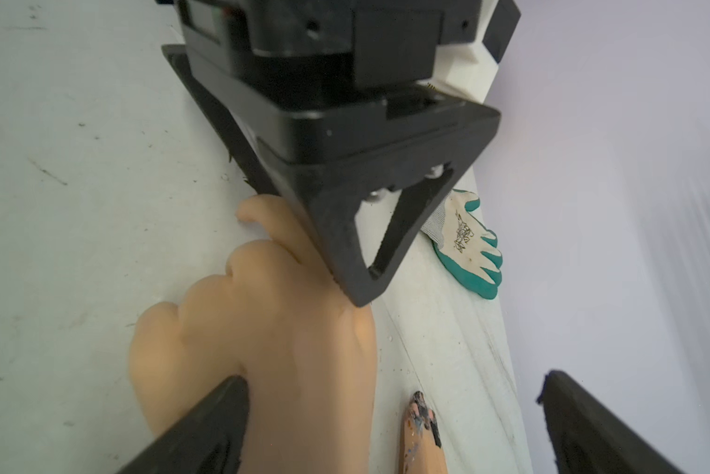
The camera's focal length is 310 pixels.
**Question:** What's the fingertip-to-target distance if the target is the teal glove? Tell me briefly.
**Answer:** Looks like 30.3 centimetres.

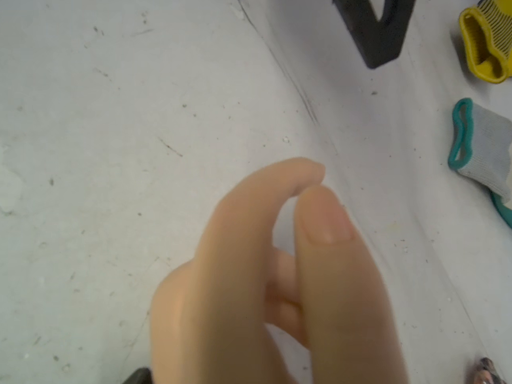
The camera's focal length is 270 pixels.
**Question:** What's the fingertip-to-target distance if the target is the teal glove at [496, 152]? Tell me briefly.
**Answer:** Looks like 29.0 centimetres.

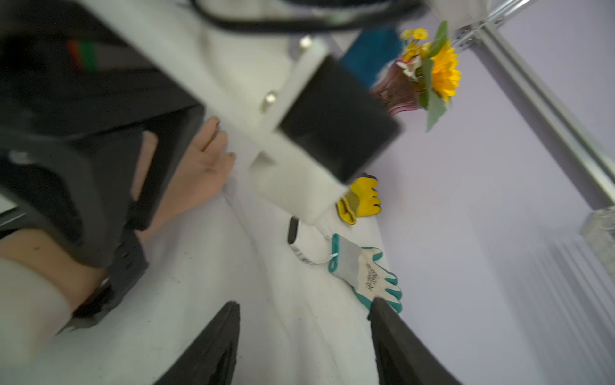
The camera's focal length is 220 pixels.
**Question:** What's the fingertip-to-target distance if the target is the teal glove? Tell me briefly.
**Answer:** Looks like 32.0 centimetres.

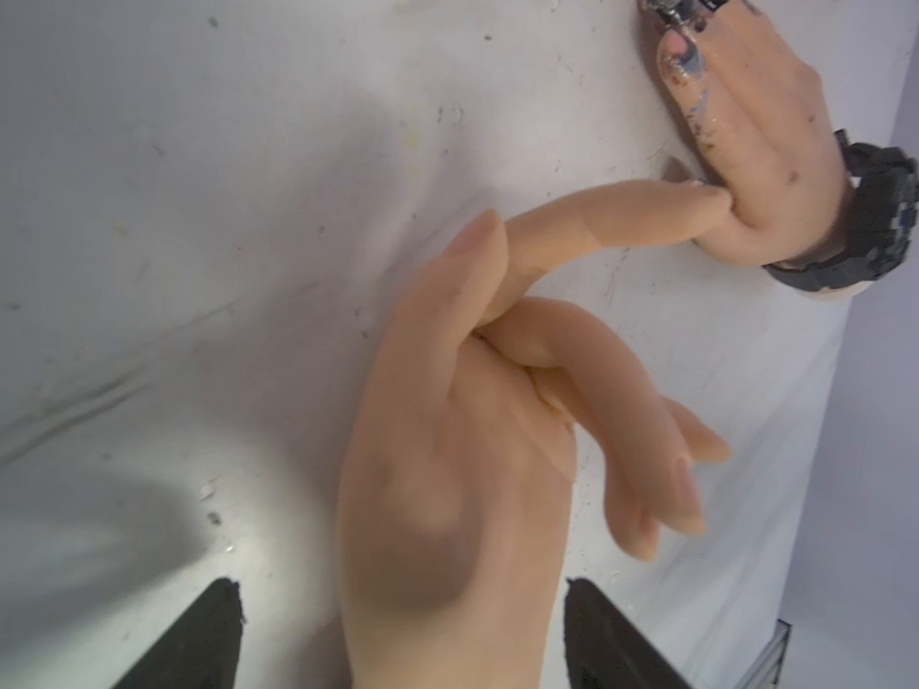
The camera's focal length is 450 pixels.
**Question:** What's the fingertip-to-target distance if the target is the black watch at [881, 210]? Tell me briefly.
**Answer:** Looks like 28.6 centimetres.

